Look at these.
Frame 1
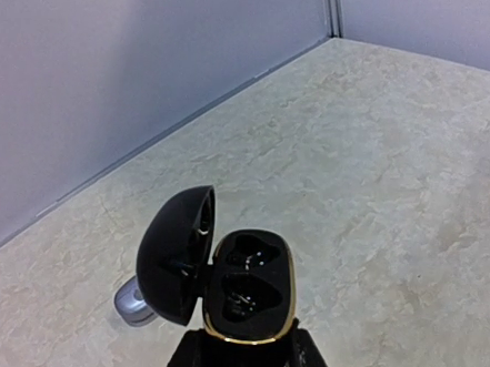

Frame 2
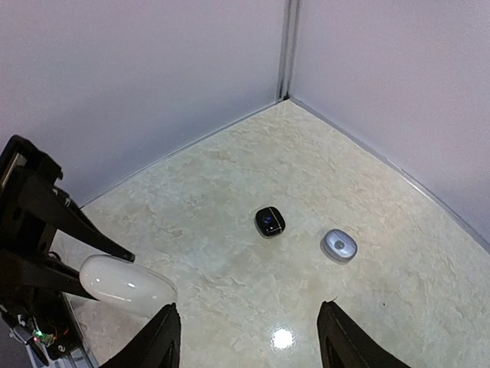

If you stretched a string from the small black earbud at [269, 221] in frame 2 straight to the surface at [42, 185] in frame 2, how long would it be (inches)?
Approximately 14.5 inches
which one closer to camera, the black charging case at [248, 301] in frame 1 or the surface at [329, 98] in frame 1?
The black charging case at [248, 301] in frame 1
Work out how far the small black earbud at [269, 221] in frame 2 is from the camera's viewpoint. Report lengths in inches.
Approximately 17.4 inches
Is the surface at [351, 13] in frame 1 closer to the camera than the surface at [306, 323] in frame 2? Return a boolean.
False
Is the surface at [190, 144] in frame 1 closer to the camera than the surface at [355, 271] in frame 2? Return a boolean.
False
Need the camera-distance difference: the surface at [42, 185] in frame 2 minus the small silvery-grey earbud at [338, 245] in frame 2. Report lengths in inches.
Approximately -11.5 inches
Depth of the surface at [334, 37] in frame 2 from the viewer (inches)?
Approximately 21.1 inches
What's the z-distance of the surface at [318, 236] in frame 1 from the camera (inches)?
Approximately 16.8 inches
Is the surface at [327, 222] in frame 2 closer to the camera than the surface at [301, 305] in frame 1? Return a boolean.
False
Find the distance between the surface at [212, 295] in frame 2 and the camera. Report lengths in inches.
Approximately 14.9 inches
